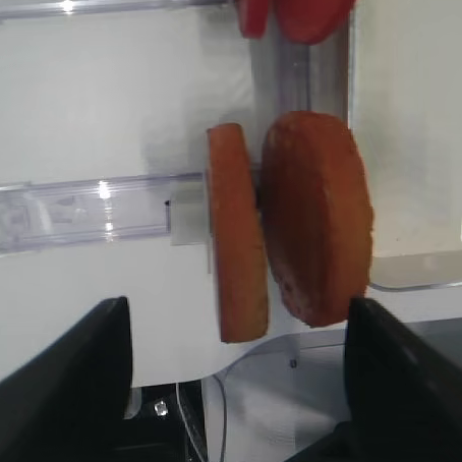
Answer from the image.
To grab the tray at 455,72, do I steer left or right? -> Going by the photo, right.
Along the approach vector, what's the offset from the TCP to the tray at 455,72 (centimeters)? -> Approx. 16.3 centimeters.
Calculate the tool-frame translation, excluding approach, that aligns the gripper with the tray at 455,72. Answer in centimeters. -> Shift 11.4 centimeters right and 3.8 centimeters up.
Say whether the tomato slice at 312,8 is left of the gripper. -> no
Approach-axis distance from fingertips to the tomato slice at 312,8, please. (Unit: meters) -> 0.096 meters more.
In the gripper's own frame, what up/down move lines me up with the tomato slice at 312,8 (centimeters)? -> You'd move 6.9 centimeters up.
